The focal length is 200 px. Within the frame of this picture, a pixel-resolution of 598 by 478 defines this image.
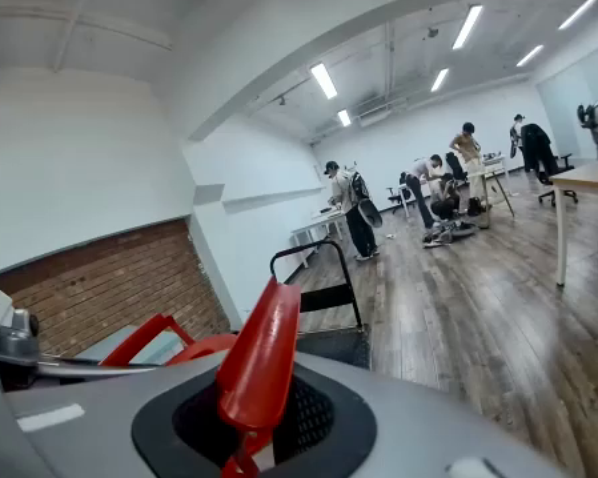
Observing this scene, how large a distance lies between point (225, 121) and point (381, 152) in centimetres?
464.6

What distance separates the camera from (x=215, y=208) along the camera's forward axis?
74.74 inches

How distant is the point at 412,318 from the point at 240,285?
154.2cm

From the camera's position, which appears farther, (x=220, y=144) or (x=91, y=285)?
(x=220, y=144)

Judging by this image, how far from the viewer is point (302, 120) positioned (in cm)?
478.0

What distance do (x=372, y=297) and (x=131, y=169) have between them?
2.414 meters

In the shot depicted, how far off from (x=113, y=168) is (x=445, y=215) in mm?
4365

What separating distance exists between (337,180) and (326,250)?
171.5 centimetres

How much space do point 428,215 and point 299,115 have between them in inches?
138.70

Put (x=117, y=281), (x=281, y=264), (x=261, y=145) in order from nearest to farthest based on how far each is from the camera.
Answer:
(x=117, y=281)
(x=281, y=264)
(x=261, y=145)

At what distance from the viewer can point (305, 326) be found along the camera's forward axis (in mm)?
1776

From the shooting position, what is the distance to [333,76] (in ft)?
11.317

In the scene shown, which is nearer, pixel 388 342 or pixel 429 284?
pixel 388 342

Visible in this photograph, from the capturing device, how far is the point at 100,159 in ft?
3.227

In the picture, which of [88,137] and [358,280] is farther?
[358,280]

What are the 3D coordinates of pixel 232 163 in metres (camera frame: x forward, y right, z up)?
(2.539, -0.874, 1.047)

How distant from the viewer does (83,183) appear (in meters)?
0.852

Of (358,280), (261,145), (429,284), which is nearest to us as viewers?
(429,284)

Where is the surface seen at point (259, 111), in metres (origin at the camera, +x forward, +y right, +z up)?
(3.529, -0.696, 2.514)

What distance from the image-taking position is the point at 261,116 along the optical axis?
3.745 m

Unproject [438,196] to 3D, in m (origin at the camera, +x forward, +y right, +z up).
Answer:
(3.098, 2.338, 0.715)

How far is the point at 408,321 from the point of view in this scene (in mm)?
1383

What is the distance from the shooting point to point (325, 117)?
17.023ft
